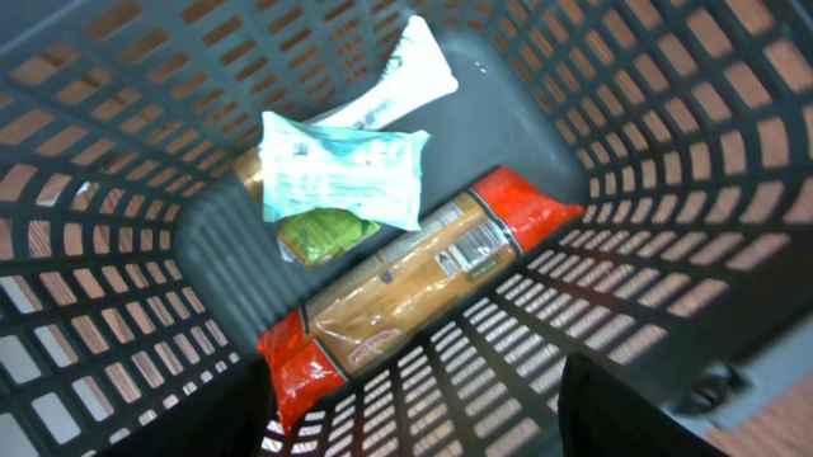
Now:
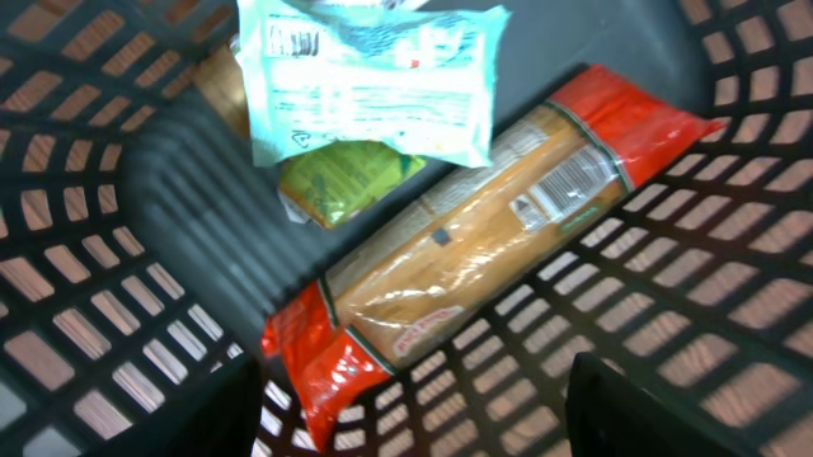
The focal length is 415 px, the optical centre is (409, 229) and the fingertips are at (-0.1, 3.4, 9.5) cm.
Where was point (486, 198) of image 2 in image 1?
[418, 252]
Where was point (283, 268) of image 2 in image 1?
[276, 299]
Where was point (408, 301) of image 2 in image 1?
[361, 323]
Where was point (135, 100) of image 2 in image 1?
[194, 178]
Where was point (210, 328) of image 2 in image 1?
[218, 337]
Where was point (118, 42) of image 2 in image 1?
[192, 144]
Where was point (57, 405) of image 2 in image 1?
[91, 367]
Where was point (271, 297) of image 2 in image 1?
[265, 321]
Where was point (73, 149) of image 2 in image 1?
[152, 205]
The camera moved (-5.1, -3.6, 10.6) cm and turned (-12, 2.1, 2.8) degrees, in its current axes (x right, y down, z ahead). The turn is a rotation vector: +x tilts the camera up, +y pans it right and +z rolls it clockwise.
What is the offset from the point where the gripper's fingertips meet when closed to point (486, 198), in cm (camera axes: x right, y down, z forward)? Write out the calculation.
Match in image 1: (418, 252)
Lens distortion: small
With the camera's turn undone = (418, 252) rotated by (12, -2.1, -2.8) degrees = (402, 164)
Parallax in x = 402 - 486 = -84 px
Pixels from centre = 402 - 409 = -7 px
Depth = (focal length * move right - pixels from centre * move ahead) / parallax = (415 * (-5.1) - (-7) * 10.6) / (-84) = (-2116.5 - (-74.2)) / (-84) = -2042.3 / (-84) = 24.3 cm
Right of the camera = (x - centre x) * depth / focal length = (486 - 409) * 24.3 / 415 = 4.5 cm
Down from the camera = (y - centre y) * depth / focal length = (198 - 229) * 24.3 / 415 = -1.8 cm
From the fingertips = (right, down, depth) - fingertips = (4.5, -1.8, 24.3) - (-0.1, 3.4, 9.5) = (4.6, -5.2, 14.8) cm
Between the fingers? no
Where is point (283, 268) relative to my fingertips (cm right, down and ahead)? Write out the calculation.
Match in image 1: (276, 299)
Lens distortion: small
With the camera's turn undone = (276, 299) rotated by (12, -2.1, -2.8) degrees = (263, 219)
Parallax in y = 219 - 268 = -49 px
Pixels from centre = 219 - 229 = -10 px
Depth = (focal length * move down - pixels from centre * move ahead) / parallax = (415 * (-3.6) - (-10) * 10.6) / (-49) = (-1494 - (-106)) / (-49) = -1388 / (-49) = 28.3 cm
Right of the camera = (x - centre x) * depth / focal length = (283 - 409) * 28.3 / 415 = -8.6 cm
Down from the camera = (y - centre y) * depth / focal length = (268 - 229) * 28.3 / 415 = 2.7 cm
From the fingertips = (right, down, depth) - fingertips = (-8.6, 2.7, 28.3) - (-0.1, 3.4, 9.5) = (-8.5, -0.7, 18.8) cm
Between the fingers? no
